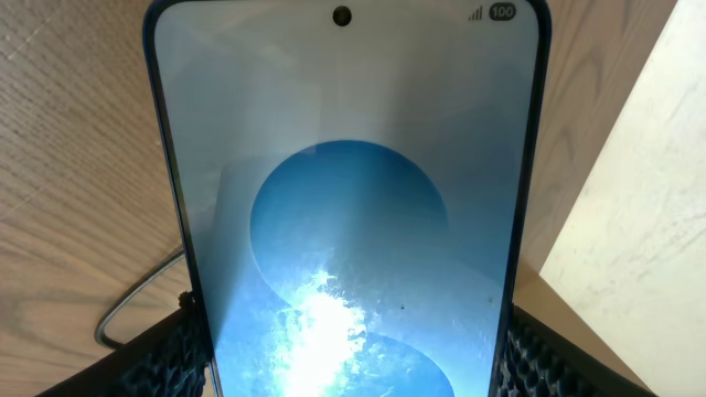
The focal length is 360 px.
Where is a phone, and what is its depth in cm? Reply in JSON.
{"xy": [349, 108], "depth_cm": 6.9}
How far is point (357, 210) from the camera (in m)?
0.08
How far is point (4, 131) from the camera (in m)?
0.15
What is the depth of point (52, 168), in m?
0.17
